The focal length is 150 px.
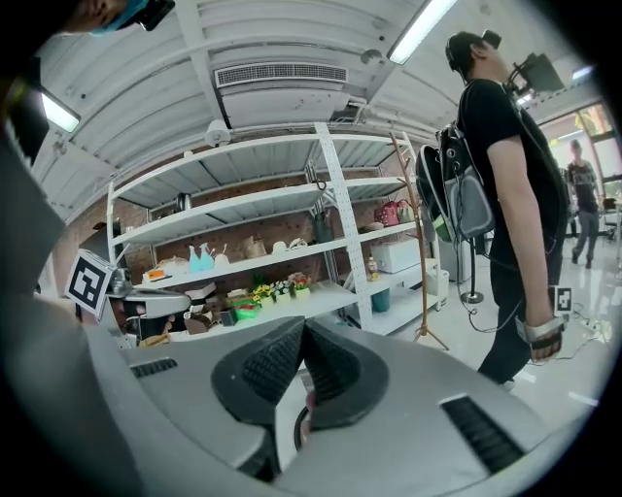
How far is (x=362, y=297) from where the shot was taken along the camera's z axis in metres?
1.030

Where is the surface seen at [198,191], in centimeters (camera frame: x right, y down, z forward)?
(-117.1, -62.0, 132.6)

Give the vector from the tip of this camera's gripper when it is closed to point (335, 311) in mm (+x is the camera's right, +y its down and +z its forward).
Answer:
(337, 666, 1499)

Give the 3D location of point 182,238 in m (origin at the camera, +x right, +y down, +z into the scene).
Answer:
(-1.356, -0.115, 1.319)

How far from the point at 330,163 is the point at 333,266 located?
1018mm

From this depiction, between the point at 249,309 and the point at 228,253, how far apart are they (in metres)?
0.719

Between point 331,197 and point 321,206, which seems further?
point 321,206

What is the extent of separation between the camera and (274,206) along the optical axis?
1.202 metres

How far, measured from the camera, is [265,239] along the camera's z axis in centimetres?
154.1

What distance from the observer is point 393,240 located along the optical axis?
1.823 m

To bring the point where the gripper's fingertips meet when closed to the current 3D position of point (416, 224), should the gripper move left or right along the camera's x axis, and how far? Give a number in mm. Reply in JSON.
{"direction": "right", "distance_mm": 760}

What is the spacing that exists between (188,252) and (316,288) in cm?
143.9

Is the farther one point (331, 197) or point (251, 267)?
point (331, 197)

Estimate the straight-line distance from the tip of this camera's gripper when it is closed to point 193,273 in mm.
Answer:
1029

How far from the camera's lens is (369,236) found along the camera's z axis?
3.425 feet

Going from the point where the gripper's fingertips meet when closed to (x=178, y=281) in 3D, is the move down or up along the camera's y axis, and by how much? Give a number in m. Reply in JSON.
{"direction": "down", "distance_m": 0.170}

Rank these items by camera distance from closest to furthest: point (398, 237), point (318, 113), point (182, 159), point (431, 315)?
point (182, 159) → point (431, 315) → point (318, 113) → point (398, 237)

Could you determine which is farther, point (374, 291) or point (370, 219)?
point (370, 219)

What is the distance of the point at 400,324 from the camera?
1.107m

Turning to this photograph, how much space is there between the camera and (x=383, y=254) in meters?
1.257

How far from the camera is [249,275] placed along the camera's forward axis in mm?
1510

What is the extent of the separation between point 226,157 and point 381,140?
1344mm

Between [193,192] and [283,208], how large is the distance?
3.373 feet

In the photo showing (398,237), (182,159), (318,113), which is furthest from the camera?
(398,237)

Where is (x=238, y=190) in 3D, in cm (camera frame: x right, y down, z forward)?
(-74.4, -63.3, 145.7)

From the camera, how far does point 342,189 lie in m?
0.999

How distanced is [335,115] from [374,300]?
2267mm
